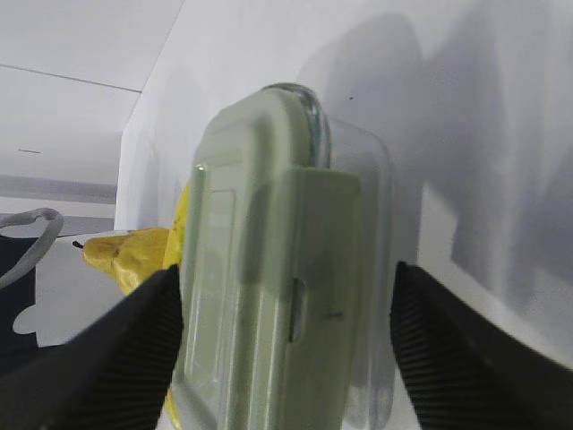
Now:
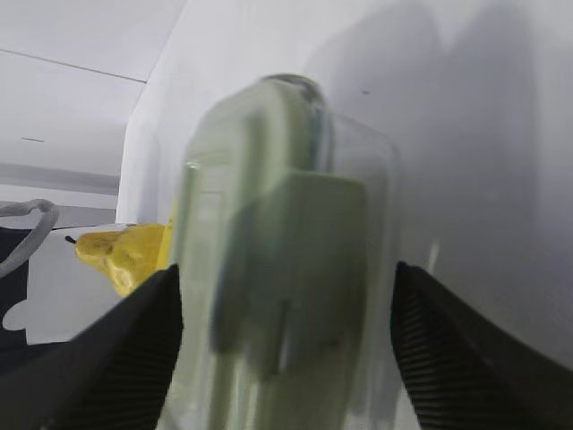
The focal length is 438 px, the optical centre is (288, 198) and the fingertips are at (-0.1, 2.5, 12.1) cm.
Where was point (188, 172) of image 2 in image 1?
[198, 173]
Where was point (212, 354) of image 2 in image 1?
[233, 327]
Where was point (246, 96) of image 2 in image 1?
[250, 103]
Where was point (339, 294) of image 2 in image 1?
[340, 274]
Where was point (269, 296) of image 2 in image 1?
[282, 275]
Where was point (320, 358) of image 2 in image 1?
[327, 329]
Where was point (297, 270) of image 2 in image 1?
[304, 253]
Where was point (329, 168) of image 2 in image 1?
[328, 165]
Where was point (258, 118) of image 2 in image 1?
[262, 123]
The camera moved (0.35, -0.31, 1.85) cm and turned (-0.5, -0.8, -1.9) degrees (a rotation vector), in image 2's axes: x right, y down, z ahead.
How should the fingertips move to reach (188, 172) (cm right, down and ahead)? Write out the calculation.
Same point in image 1: (198, 173)
Lens distortion: small
Corrected for the turn = (198, 173) rotated by (0.5, 0.8, 1.9) degrees = (205, 166)
Parallax in x = 205 - 188 = 17 px
Pixels from centre = 205 - 288 = -83 px
Depth = (focal length * move right - pixels from centre * move ahead) / parallax = (438 * 0.35 - (-83) * 1.85) / 17 = (153.3 - (-153.55)) / 17 = 306.85 / 17 = 18.1 cm
Right of the camera = (x - centre x) * depth / focal length = (188 - 288) * 18.1 / 438 = -4.1 cm
Down from the camera = (y - centre y) * depth / focal length = (172 - 198) * 18.1 / 438 = -1.1 cm
From the fingertips = (right, down, depth) - fingertips = (-4.1, -1.1, 18.1) - (-0.1, 2.5, 12.1) = (-4.0, -3.6, 6.0) cm
Would the fingertips close on that exact spot? no
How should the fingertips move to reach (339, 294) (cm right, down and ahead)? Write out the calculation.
Same point in image 1: (340, 274)
Lens distortion: small
Corrected for the turn = (340, 274) rotated by (0.5, 0.8, 1.9) degrees = (344, 272)
Parallax in y = 272 - 294 = -22 px
Pixels from centre = 272 - 198 = 74 px
Depth = (focal length * move down - pixels from centre * move ahead) / parallax = (438 * (-0.31) - 74 * 1.85) / (-22) = (-135.78 - 136.9) / (-22) = -272.68 / (-22) = 12.4 cm
Right of the camera = (x - centre x) * depth / focal length = (339 - 288) * 12.4 / 438 = 1.4 cm
Down from the camera = (y - centre y) * depth / focal length = (294 - 198) * 12.4 / 438 = 2.7 cm
From the fingertips = (right, down, depth) - fingertips = (1.4, 2.7, 12.4) - (-0.1, 2.5, 12.1) = (1.5, 0.2, 0.3) cm
Would the fingertips close on that exact spot? yes
